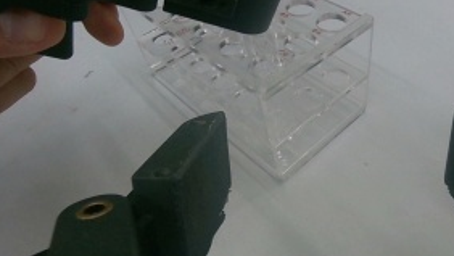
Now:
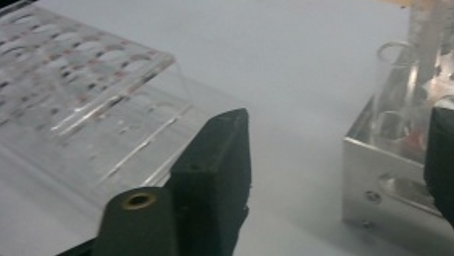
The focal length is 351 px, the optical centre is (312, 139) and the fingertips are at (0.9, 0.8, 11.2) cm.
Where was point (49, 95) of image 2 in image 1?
[244, 45]
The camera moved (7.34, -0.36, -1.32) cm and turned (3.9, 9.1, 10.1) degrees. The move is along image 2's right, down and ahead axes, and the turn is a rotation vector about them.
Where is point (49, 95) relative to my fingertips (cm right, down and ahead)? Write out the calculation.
Match in image 1: (244, 45)
Lens distortion: small
With the camera's turn undone = (244, 45) rotated by (-3.9, -9.1, -10.1) degrees = (171, 85)
Shift in x = 171 − 49 = 122 px
Pixels from centre = 171 − 312 = -141 px
Depth = (focal length × move right − pixels from centre × move ahead) / shift = (351 × 7.34 − (-141) × (-1.32)) / 122 = (2576.34 − 186.12) / 122 = 2390.22 / 122 = 19.6 cm
Right of the camera ≈ -14.9 cm
Down from the camera ≈ -2.5 cm
From the fingertips = (right, down, depth) − fingertips = (-14.9, -2.5, 19.6) − (0.9, 0.8, 11.2) = (-15.8, -3.3, 8.4) cm
If I closed now, would that point be between the fingertips? no
